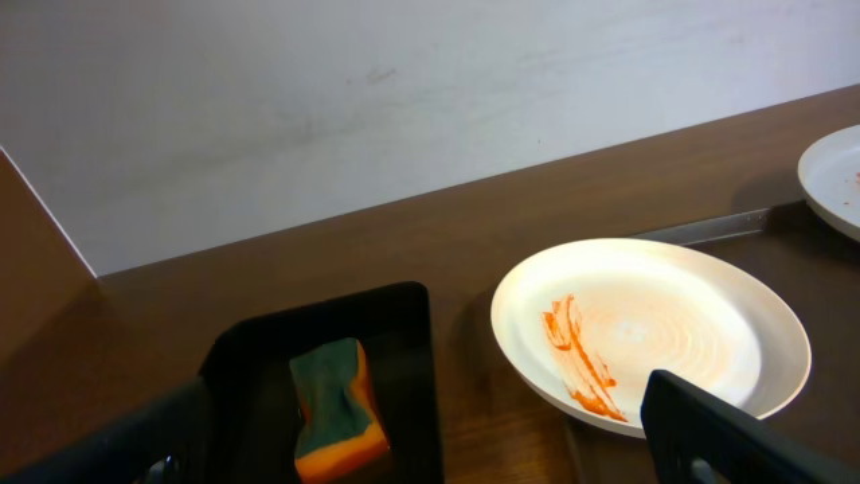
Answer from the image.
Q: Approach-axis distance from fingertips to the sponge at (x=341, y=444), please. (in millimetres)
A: 114 millimetres
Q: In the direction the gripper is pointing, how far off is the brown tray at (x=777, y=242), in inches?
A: 9.8 inches
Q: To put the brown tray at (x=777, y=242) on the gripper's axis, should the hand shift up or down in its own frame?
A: Down
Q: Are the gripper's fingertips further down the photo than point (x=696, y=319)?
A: Yes
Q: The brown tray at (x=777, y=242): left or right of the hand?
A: Right
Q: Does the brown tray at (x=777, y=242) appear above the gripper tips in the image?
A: Yes
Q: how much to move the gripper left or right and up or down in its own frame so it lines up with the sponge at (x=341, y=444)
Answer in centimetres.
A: Left by 5.4 centimetres; down by 15.6 centimetres
